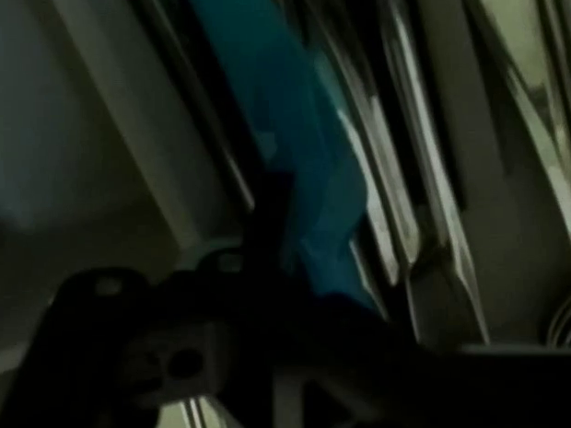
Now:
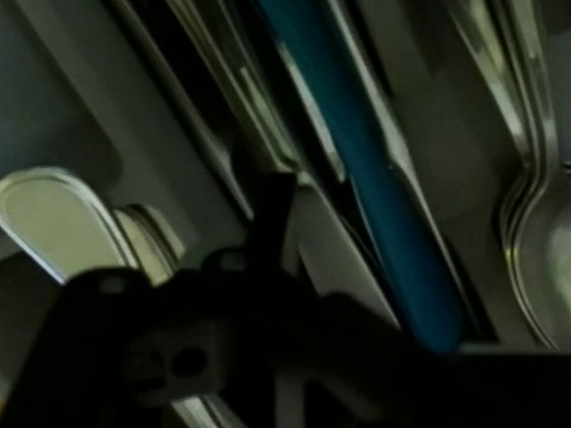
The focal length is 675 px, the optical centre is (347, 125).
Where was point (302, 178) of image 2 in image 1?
[362, 284]
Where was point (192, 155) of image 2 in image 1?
hidden
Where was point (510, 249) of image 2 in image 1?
hidden
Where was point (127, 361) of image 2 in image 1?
on the gripper
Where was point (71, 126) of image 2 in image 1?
[121, 208]
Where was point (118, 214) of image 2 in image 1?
hidden
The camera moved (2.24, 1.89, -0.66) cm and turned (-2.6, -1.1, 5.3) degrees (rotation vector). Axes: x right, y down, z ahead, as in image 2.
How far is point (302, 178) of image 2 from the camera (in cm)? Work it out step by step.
In image 1: (362, 284)
Lens distortion: small
Without the rotation = (362, 284) rotated by (2.6, 1.1, -5.3) degrees = (388, 250)
Shift in x = 388 - 302 = 86 px
Pixels from centre = 388 - 347 = 41 px
Depth = (focal length · move right - pixels from centre · move ahead) / shift = (675 · 2.24 - 41 · (-0.66)) / 86 = (1512 - (-27.06)) / 86 = 1539.06 / 86 = 17.9 cm
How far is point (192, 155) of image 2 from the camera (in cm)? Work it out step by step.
In image 1: hidden, so can't triangulate
Depth by eye ≈ 17.5 cm
